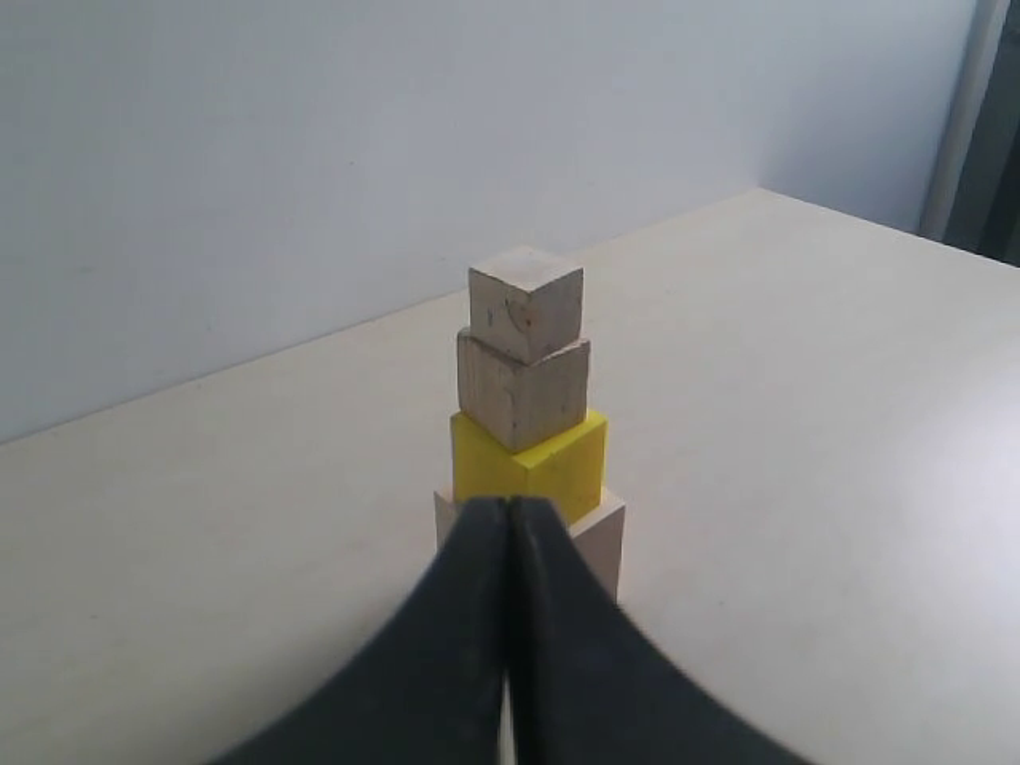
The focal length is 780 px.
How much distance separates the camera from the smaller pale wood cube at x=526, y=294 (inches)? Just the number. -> 13.8
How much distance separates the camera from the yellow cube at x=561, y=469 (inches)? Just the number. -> 15.8
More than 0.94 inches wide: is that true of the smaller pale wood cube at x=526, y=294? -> yes
